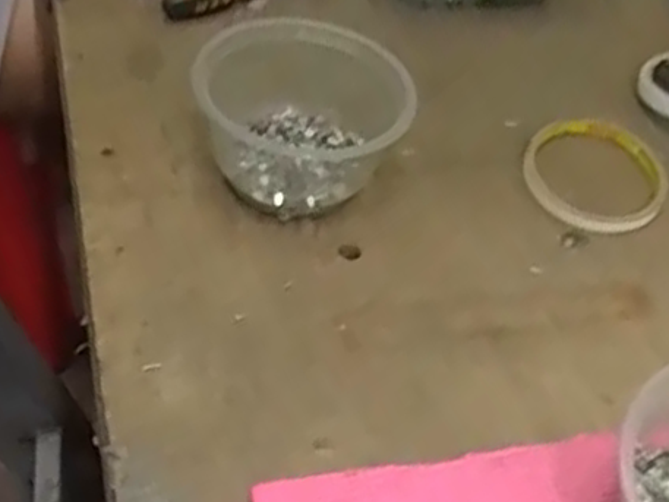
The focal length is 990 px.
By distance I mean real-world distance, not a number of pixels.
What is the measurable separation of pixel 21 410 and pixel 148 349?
593 millimetres

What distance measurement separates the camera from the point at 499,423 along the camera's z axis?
476 millimetres

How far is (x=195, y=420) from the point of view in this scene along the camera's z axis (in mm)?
444

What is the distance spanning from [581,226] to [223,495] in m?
0.26

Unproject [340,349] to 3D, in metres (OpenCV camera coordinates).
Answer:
(0.003, 0.048, 0.488)

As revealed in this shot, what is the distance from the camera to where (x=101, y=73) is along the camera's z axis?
591mm

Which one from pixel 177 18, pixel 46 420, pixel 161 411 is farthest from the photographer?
pixel 46 420

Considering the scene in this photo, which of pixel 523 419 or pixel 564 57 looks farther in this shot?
pixel 564 57

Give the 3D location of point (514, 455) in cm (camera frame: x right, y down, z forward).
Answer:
(8.1, 9.3, 45.0)

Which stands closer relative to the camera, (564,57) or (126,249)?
(126,249)

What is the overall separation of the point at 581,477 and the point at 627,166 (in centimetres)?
22.6

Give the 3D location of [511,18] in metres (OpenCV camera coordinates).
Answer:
(0.121, -0.160, 0.693)

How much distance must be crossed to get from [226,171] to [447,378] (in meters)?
0.16

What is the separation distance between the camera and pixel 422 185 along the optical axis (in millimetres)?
567

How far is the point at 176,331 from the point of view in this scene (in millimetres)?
479

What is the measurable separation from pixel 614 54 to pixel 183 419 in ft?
1.33

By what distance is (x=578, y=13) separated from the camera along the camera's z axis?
71.4 centimetres

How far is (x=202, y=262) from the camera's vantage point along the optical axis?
0.51 metres

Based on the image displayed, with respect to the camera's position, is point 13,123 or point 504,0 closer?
point 504,0

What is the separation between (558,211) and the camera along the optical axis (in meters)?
0.57

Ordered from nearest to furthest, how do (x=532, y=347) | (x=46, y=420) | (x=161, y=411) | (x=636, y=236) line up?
1. (x=161, y=411)
2. (x=532, y=347)
3. (x=636, y=236)
4. (x=46, y=420)

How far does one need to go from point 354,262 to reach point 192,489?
0.519 feet

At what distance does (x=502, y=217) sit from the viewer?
0.56 meters
